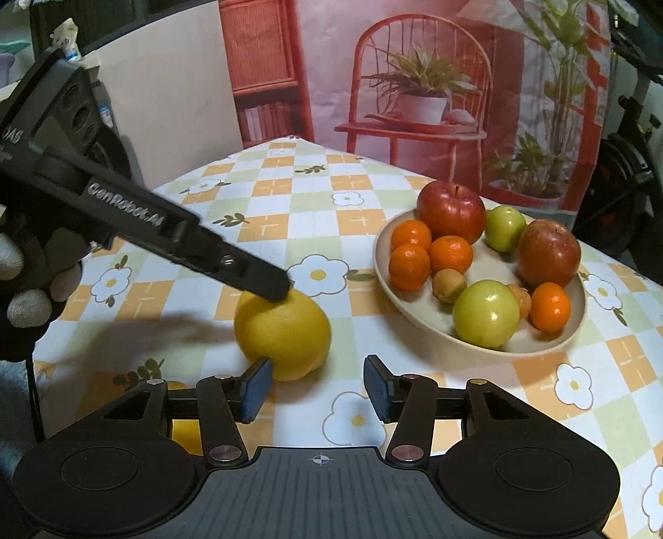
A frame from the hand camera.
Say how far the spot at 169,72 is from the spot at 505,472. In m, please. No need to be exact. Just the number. 1.35
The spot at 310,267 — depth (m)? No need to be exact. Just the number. 0.28
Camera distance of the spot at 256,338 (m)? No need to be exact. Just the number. 0.16
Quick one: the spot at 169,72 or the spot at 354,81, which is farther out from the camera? spot at 169,72
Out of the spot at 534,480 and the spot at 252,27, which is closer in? spot at 534,480
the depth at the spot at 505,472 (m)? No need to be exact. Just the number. 0.04
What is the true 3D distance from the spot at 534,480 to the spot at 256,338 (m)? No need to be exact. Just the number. 0.14
